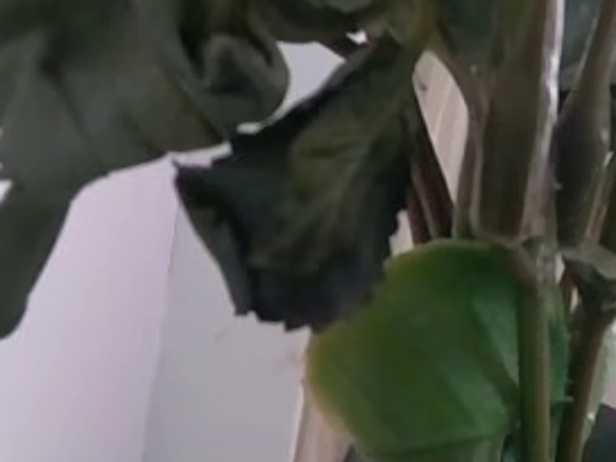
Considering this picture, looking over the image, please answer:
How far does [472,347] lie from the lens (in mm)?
62

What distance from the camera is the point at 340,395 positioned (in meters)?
0.064

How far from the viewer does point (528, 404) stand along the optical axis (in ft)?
0.202

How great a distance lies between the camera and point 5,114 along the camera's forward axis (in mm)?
75

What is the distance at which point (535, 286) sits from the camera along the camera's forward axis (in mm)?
62

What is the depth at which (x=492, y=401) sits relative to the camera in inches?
2.40

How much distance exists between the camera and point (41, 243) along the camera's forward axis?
0.258 feet
